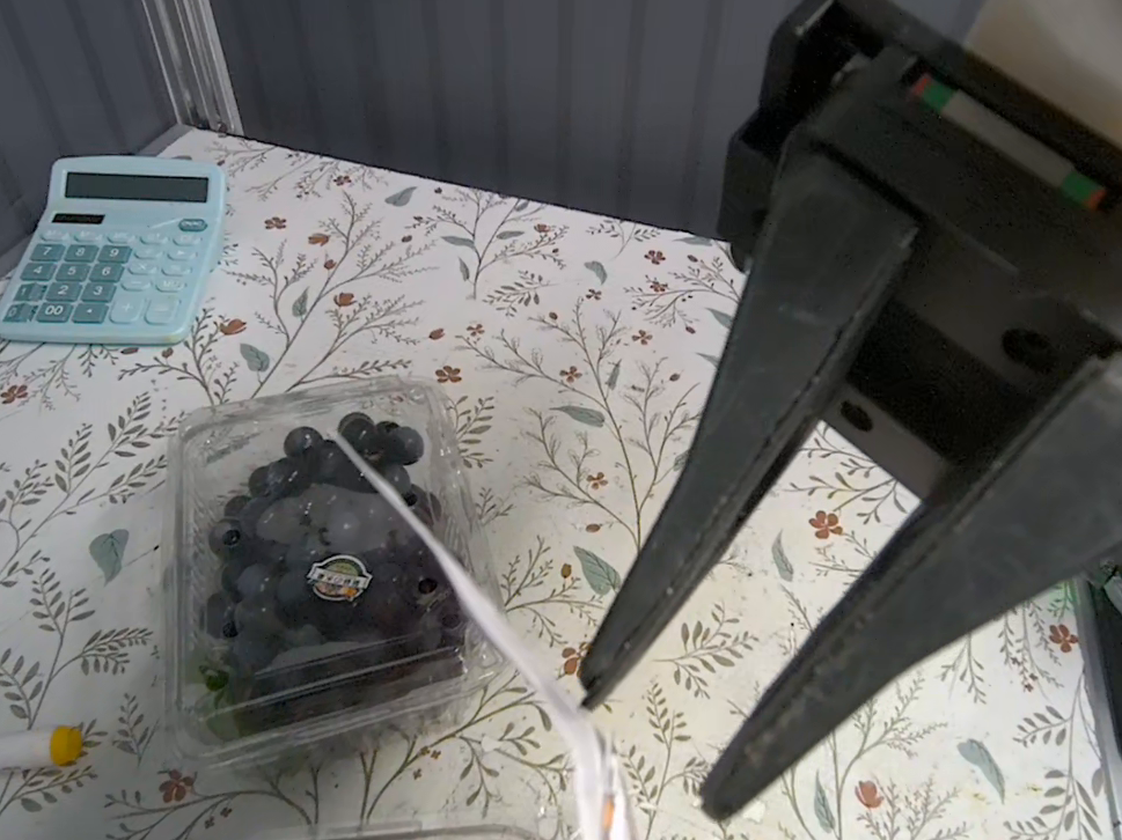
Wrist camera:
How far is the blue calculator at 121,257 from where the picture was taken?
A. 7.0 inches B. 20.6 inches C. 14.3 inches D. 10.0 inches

B

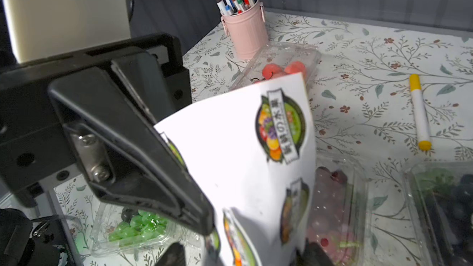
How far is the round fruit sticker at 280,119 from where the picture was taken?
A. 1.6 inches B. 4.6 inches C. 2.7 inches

C

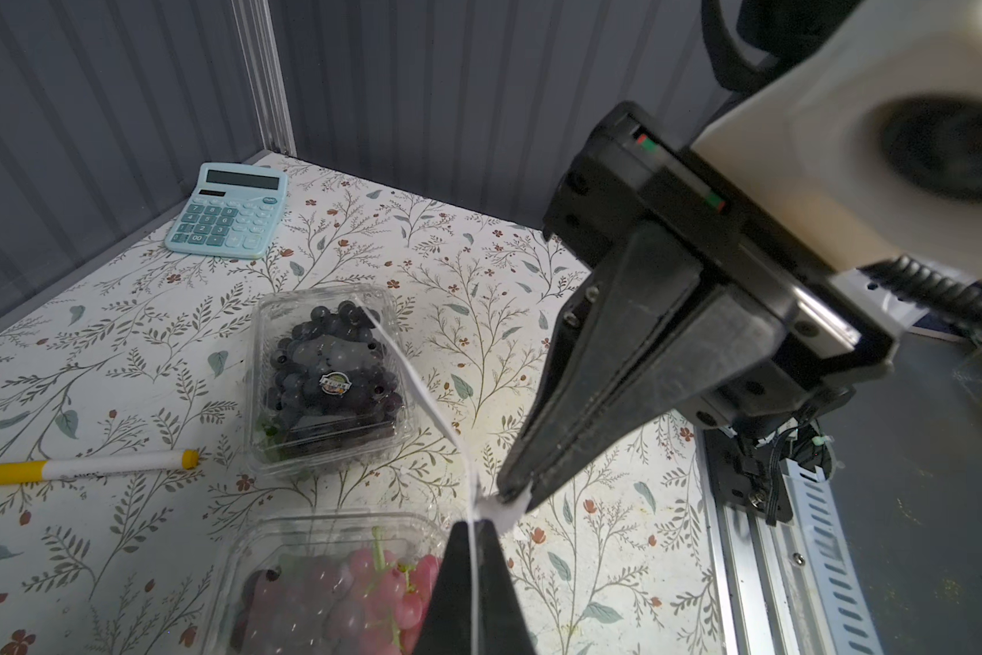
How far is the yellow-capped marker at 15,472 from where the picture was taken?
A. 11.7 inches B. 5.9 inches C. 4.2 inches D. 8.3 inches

A

